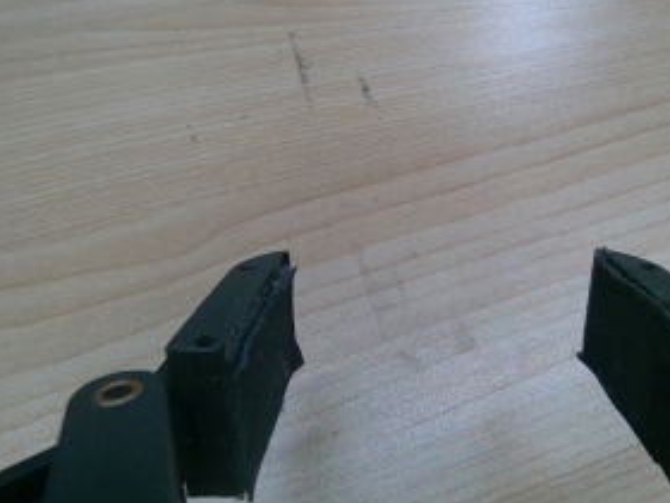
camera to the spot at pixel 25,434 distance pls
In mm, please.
138
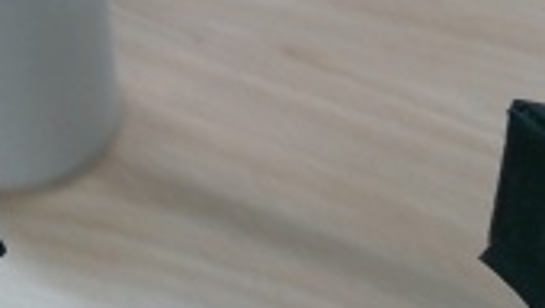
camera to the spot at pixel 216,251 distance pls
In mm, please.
229
